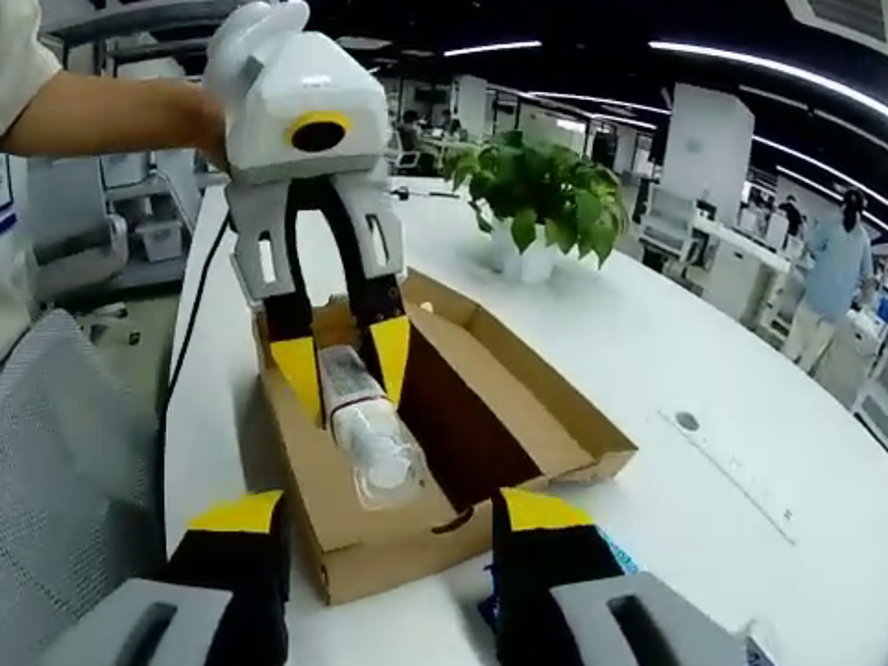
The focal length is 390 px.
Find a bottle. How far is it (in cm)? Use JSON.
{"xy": [368, 434], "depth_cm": 14.7}
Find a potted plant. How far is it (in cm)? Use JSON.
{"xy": [540, 203], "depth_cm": 63.1}
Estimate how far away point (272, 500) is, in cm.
9.9
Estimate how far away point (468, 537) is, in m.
0.227
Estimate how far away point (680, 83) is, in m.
3.436
